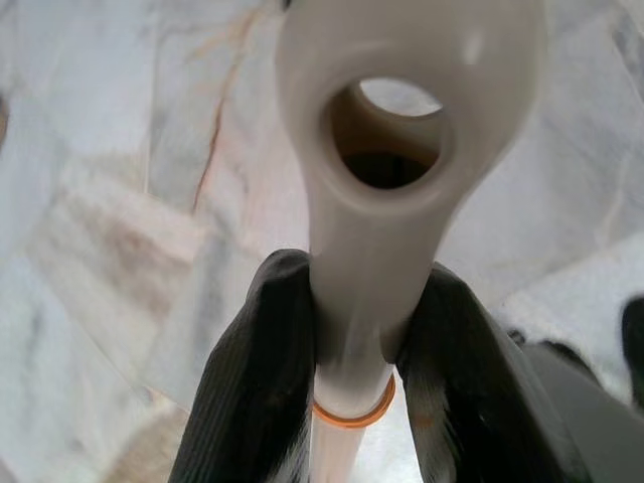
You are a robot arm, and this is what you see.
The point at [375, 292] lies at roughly 7.0 cm from the camera.
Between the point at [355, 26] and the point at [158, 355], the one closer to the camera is the point at [355, 26].
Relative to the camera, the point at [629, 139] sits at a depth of 61.8 cm.
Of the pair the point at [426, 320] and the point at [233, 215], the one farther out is the point at [233, 215].
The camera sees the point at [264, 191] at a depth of 76.0 cm.
